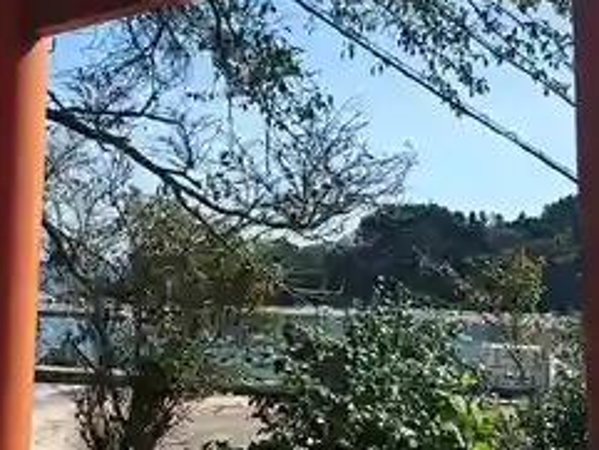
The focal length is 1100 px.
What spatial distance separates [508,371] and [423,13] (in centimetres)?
480

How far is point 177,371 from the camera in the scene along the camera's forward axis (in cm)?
651

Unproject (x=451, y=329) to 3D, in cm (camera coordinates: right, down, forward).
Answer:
(82, 58, 612)

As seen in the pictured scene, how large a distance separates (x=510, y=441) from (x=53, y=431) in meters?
6.46

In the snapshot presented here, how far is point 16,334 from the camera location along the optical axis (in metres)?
2.76

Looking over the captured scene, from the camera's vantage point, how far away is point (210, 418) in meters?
7.84

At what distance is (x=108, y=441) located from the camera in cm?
677

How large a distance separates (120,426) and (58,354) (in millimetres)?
597

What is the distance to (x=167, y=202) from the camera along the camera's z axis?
261 inches

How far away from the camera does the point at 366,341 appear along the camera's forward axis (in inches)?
219

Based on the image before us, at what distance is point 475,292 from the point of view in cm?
1018

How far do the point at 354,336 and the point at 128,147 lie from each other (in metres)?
1.52

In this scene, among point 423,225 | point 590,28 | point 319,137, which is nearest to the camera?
point 590,28

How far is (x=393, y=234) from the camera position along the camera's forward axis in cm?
658

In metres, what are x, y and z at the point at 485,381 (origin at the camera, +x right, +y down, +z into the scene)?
(1.15, 0.98, 6.95)

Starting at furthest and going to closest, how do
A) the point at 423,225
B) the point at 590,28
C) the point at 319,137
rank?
1. the point at 423,225
2. the point at 319,137
3. the point at 590,28

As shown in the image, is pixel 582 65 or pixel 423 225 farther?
pixel 423 225

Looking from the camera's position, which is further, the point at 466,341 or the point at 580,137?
the point at 466,341

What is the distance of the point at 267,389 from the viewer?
5.61 meters

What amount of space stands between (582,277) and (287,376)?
3887mm

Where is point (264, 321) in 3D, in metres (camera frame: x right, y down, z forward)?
(-0.21, 0.59, 6.63)

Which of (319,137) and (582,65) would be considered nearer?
(582,65)

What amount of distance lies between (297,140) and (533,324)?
513cm
